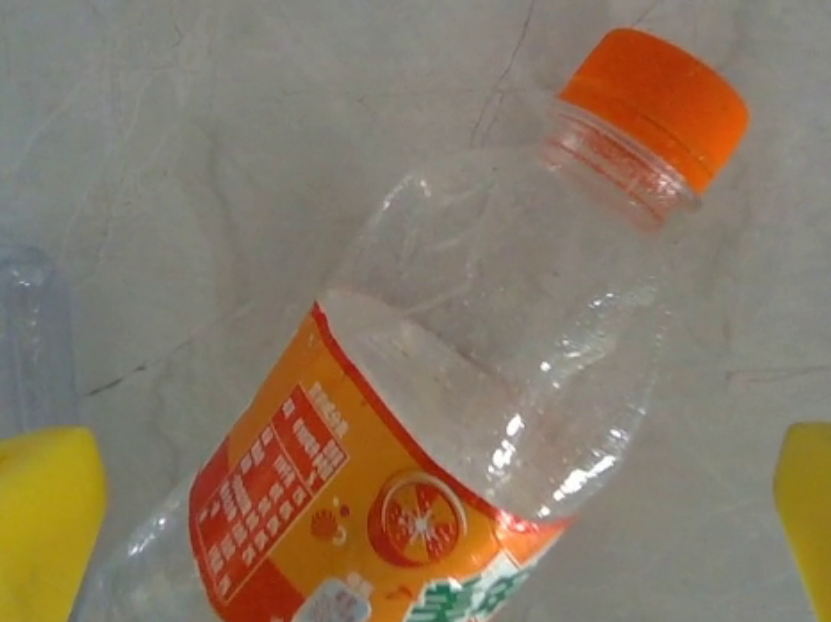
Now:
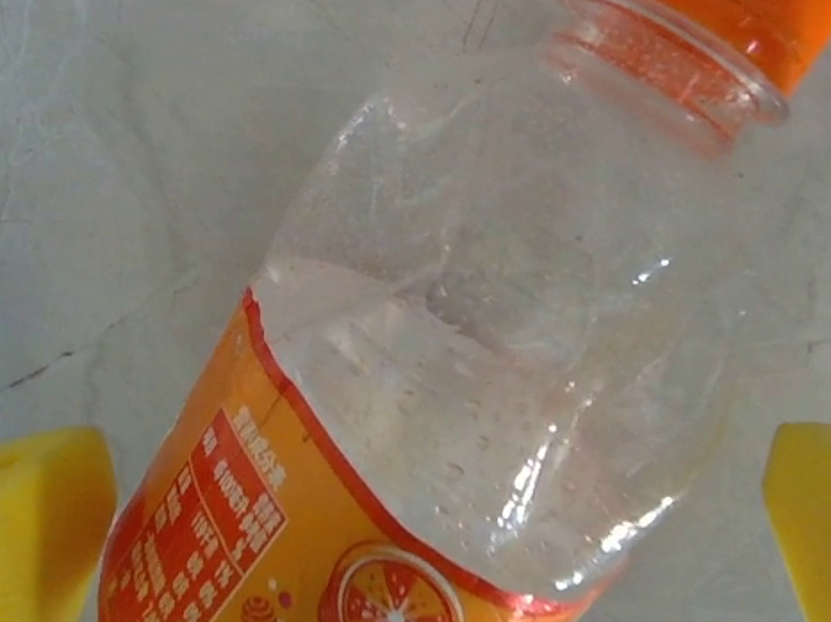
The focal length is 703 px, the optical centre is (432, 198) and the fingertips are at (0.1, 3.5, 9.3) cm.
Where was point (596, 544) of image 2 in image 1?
[558, 485]
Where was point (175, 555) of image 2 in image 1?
[259, 486]
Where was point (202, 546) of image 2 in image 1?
[282, 478]
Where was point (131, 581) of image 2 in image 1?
[220, 509]
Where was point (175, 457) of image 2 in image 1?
[257, 421]
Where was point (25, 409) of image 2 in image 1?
[101, 412]
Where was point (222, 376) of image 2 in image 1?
[297, 364]
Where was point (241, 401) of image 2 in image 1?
[314, 379]
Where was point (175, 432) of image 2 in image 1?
[252, 407]
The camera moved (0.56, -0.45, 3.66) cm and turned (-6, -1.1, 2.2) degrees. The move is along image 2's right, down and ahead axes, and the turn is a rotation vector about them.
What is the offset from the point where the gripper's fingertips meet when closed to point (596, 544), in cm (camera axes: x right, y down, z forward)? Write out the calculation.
Match in image 1: (558, 485)
Lens distortion: small
Corrected for the turn = (558, 485) rotated by (6, 1.1, -2.2) degrees = (576, 398)
Disparity in y = 398 − 544 = -146 px
Pixels from centre = 398 − 198 = 200 px
Depth = (focal length × move down − pixels from centre × move ahead) / disparity = (703 × (-0.45) − 200 × 3.66) / (-146) = (-316.35 − 732) / (-146) = -1048.35 / (-146) = 7.2 cm
Right of the camera = (x − centre x) × depth / focal length = (596 − 432) × 7.2 / 703 = 1.7 cm
Down from the camera = (y − centre y) × depth / focal length = (544 − 198) × 7.2 / 703 = 3.5 cm
From the fingertips = (right, down, depth) − fingertips = (1.7, 3.5, 7.2) − (0.1, 3.5, 9.3) = (1.6, 0.0, -2.1) cm
Between the fingers? yes
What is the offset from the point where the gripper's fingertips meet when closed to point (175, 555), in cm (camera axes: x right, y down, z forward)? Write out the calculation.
Match in image 1: (259, 486)
Lens distortion: small
Corrected for the turn = (259, 486) rotated by (6, 1.1, -2.2) degrees = (289, 408)
Disparity in y = 408 − 555 = -147 px
Pixels from centre = 408 − 198 = 210 px
Depth = (focal length × move down − pixels from centre × move ahead) / disparity = (703 × (-0.45) − 210 × 3.66) / (-147) = (-316.35 − 768.6) / (-147) = -1084.95 / (-147) = 7.4 cm
Right of the camera = (x − centre x) × depth / focal length = (175 − 432) × 7.4 / 703 = -2.7 cm
Down from the camera = (y − centre y) × depth / focal length = (555 − 198) × 7.4 / 703 = 3.8 cm
From the fingertips = (right, down, depth) − fingertips = (-2.7, 3.8, 7.4) − (0.1, 3.5, 9.3) = (-2.8, 0.3, -1.9) cm
Between the fingers? maybe
